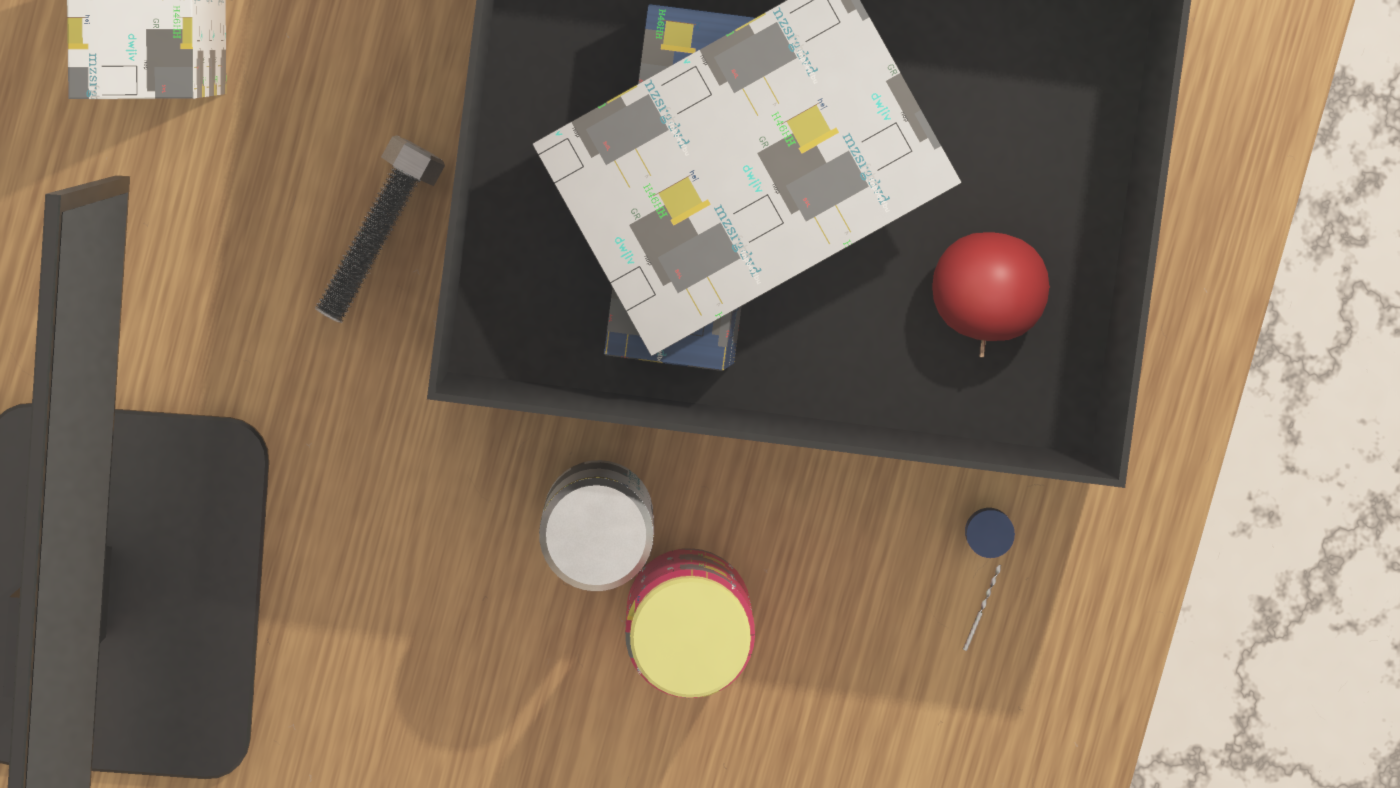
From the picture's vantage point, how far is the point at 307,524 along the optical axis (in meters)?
2.83

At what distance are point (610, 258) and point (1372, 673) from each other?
3.693ft

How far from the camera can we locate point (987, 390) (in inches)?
111.33

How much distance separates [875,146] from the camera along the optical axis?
2716 millimetres

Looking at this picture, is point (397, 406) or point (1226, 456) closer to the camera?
point (397, 406)

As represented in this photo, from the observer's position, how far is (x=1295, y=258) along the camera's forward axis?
362.1 centimetres

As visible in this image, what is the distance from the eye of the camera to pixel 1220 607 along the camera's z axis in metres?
3.64

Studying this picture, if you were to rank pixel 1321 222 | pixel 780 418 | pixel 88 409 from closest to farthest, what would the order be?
pixel 88 409
pixel 780 418
pixel 1321 222

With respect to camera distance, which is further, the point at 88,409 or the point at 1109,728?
the point at 1109,728

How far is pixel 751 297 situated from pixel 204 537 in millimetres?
371

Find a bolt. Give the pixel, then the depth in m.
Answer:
[379, 222], 2.798 m

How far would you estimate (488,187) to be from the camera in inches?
110.85

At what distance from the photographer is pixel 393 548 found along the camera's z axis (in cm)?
283.5

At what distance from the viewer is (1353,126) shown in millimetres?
3614

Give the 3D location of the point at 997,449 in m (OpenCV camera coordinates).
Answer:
(0.176, 0.033, 2.771)

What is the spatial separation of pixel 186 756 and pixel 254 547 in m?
0.13

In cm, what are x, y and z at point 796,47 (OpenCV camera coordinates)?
(5.6, -20.1, 271.4)

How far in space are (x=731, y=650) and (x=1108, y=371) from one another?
29.2cm
